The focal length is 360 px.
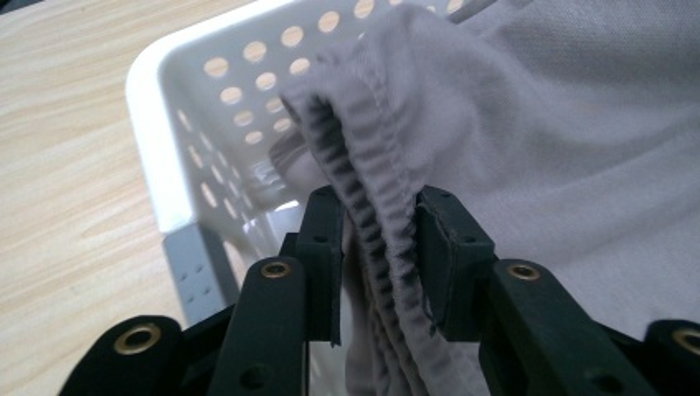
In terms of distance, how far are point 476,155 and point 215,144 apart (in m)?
0.102

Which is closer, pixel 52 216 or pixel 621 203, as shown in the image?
pixel 621 203

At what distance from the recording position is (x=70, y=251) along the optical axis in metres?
0.180

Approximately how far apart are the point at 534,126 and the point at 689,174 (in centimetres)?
6.5

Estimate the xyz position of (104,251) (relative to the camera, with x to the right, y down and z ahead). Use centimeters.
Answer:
(-12.4, 2.7, 17.9)

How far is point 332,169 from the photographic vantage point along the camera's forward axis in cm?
8.9

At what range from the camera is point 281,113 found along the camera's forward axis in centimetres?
16.4

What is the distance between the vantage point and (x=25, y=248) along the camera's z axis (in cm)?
18.2

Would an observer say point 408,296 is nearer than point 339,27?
Yes

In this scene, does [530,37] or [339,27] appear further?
[339,27]

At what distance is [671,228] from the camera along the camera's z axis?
0.126m

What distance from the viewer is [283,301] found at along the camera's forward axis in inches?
2.48

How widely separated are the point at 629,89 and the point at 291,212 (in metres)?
0.145

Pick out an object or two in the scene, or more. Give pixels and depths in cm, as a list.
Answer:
- garment (364, 177): 8.5 cm

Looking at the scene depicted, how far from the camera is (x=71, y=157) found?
0.199 metres

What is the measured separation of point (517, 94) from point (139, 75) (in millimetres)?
117

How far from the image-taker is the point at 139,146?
0.339 ft

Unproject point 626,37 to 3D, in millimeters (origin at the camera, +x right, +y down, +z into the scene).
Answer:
(84, -49, 108)
